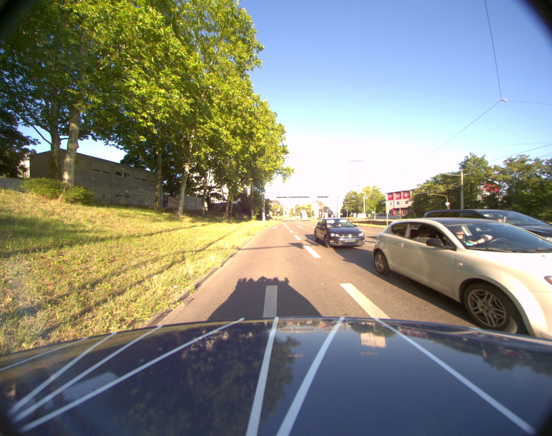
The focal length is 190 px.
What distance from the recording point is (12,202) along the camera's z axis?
8.10 meters

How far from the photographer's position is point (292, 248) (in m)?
10.4

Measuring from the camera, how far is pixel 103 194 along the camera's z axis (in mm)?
24161

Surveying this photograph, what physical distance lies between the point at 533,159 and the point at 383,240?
187 ft

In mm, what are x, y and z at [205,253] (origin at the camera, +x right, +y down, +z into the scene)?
(-2997, 1400, 8081)

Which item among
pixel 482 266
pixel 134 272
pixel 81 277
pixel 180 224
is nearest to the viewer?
pixel 482 266

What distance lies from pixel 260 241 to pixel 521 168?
49576 millimetres

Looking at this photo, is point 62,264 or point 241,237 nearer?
point 62,264

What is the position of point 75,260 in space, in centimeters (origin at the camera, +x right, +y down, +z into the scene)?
(-546, 109, 525)

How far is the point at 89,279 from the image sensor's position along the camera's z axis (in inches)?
178

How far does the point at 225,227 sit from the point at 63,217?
14303 millimetres

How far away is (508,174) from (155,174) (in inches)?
2464

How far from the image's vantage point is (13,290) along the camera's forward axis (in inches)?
141

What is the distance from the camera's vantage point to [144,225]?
12.0m

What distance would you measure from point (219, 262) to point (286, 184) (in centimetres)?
3541

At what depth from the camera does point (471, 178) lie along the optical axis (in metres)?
43.8

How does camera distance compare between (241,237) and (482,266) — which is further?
(241,237)

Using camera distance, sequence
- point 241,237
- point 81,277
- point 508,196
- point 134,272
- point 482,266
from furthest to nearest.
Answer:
point 508,196
point 241,237
point 134,272
point 81,277
point 482,266

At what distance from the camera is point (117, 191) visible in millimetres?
25752

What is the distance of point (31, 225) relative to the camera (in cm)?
681

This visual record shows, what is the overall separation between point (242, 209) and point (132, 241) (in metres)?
51.2

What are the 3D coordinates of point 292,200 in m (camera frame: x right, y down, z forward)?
(3.37, -4.34, 42.17)

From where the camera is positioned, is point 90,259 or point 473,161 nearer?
point 90,259
